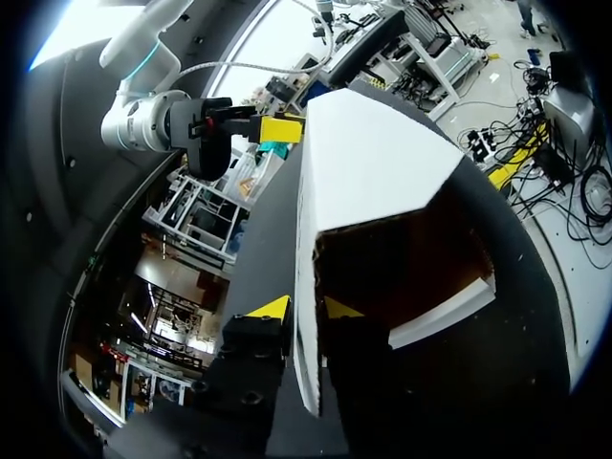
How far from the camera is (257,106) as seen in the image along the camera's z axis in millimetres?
4258

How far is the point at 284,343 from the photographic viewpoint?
0.240 ft

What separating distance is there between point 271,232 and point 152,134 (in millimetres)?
315

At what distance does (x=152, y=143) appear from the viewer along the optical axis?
20.6 centimetres

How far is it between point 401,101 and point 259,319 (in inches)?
12.01

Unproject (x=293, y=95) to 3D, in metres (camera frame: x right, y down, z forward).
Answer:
(-0.321, -2.844, 3.765)

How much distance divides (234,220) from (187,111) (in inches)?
139.81

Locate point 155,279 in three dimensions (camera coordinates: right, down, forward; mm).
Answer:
(-4011, 1444, 4070)

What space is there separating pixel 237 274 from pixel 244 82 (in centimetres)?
497.6

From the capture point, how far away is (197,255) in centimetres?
270.0

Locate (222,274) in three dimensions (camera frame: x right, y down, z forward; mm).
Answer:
(-1509, 884, 3273)

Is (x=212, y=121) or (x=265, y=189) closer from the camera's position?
(x=212, y=121)

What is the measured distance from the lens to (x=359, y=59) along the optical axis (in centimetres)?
83.3

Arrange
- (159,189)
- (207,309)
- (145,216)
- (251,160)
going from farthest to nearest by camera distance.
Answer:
(207,309), (159,189), (145,216), (251,160)

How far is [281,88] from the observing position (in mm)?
3642

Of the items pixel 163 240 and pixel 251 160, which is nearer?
pixel 251 160

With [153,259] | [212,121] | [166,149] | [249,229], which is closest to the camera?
[212,121]

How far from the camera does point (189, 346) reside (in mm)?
4434

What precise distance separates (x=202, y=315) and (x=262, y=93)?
241.74 inches

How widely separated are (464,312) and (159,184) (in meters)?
5.109

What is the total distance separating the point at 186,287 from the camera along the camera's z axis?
4472mm

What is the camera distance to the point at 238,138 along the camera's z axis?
4.684 metres

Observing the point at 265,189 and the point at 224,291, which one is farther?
the point at 224,291
